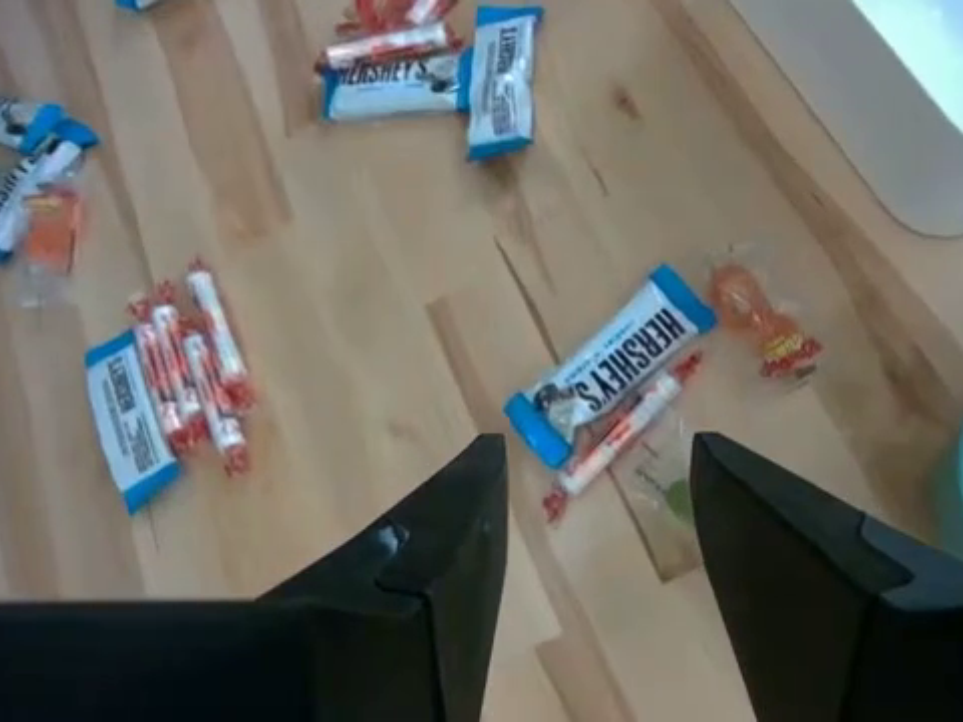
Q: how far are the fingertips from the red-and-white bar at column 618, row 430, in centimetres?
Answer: 15.5 centimetres.
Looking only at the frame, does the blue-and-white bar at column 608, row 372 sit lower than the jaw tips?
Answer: No.
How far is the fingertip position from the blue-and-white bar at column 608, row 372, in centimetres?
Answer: 15.9 centimetres.
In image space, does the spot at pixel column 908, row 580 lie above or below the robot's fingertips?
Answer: Below.
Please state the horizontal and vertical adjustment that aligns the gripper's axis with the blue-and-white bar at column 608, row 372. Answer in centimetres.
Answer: 1.1 centimetres to the right and 4.4 centimetres down.
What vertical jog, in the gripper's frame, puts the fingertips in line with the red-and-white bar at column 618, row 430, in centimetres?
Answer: 6.4 centimetres down.
